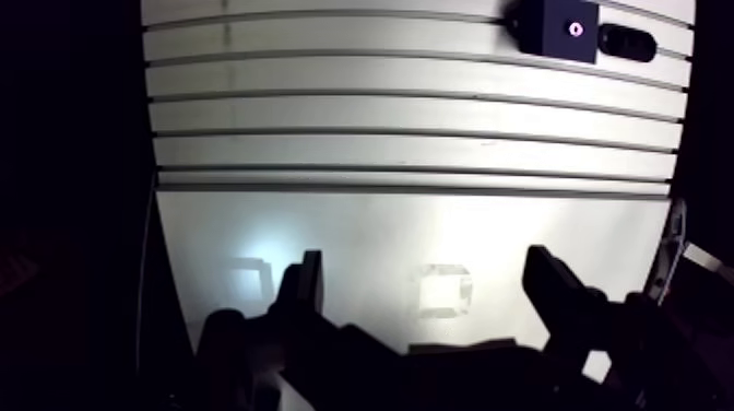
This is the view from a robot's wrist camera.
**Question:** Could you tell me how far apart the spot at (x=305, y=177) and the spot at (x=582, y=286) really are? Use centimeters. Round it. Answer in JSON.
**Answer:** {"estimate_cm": 45}

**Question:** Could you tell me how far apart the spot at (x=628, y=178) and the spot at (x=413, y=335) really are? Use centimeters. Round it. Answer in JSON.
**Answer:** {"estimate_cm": 42}

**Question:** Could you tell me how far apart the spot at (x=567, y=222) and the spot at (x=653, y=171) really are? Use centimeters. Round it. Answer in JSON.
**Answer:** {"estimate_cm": 18}

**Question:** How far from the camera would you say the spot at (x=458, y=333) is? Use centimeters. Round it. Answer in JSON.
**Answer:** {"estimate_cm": 65}

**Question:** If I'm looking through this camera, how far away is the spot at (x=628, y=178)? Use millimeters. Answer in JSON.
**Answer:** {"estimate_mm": 538}

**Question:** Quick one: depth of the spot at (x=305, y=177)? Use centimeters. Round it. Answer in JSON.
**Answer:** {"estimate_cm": 55}

